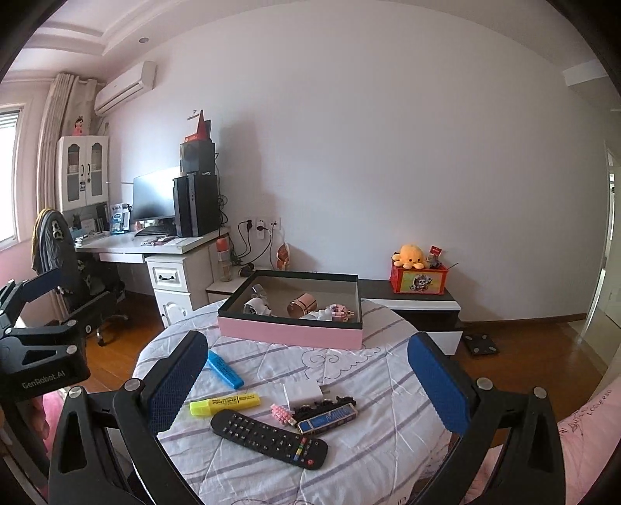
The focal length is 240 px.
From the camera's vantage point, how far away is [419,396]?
0.953 feet

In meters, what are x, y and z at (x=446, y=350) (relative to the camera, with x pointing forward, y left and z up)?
(1.198, -0.847, -0.508)

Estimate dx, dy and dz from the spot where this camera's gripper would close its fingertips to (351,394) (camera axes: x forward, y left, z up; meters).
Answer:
(0.184, -0.067, -0.153)

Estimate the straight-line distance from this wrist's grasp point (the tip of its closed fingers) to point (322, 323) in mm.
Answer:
294

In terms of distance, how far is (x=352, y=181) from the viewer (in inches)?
54.54

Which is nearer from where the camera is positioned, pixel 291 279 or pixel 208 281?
pixel 291 279

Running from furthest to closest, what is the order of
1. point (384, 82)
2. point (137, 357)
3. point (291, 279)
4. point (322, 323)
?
1. point (137, 357)
2. point (384, 82)
3. point (291, 279)
4. point (322, 323)

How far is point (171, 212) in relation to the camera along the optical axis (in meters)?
1.476

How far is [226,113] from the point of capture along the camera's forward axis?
53.62 inches

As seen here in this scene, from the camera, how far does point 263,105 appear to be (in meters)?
1.315

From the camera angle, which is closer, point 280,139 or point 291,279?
point 291,279

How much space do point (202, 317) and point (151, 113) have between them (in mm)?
2019

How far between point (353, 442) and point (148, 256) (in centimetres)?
136.2

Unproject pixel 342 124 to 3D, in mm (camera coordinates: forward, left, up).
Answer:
(1285, -227, 872)

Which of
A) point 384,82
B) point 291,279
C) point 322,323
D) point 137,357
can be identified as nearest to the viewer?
point 322,323

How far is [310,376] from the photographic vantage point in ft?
1.170

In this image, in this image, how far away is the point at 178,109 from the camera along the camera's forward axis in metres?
1.392

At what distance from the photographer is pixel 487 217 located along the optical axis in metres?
1.275

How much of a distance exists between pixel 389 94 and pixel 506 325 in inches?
78.81

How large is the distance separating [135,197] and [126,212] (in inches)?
13.57

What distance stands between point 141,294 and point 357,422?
2.479m

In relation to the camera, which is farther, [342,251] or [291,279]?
[342,251]

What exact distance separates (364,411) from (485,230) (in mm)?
1616

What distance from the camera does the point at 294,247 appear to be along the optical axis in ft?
5.155

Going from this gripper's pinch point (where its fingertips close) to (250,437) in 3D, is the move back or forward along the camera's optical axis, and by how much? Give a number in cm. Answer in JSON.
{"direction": "forward", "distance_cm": 10.1}

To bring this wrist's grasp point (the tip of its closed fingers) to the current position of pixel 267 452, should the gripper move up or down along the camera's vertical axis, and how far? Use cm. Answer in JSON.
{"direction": "down", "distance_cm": 17.7}

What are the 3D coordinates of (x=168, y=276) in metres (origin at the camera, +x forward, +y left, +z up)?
(1.163, 0.753, -0.058)
